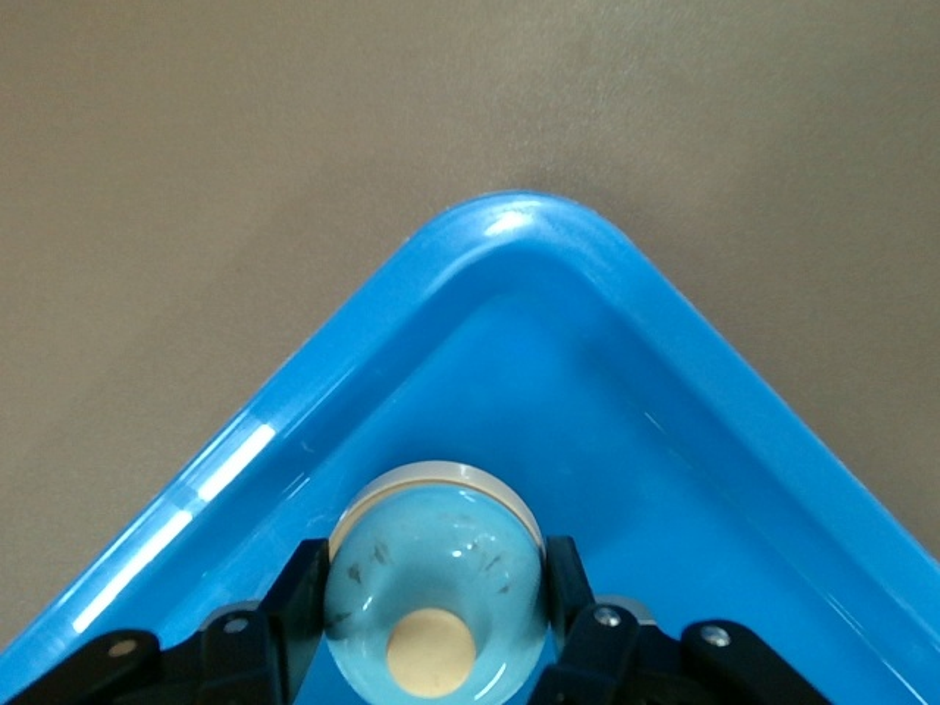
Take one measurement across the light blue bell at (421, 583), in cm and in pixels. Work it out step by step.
True size ≈ 5.2 cm
Endpoints: (326, 583), (542, 583)
Apparent size = 542 - 326 = 216 px
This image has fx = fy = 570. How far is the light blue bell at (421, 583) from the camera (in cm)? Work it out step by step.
Distance from the camera = focal length × true size / apparent size = 570 × 5.2 / 216 = 13.7 cm
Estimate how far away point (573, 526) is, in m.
0.174
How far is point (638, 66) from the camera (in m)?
0.167
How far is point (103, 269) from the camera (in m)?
0.175
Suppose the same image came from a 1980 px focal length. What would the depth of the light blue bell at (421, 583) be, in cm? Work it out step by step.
Distance from the camera = focal length × true size / apparent size = 1980 × 5.2 / 216 = 47.7 cm
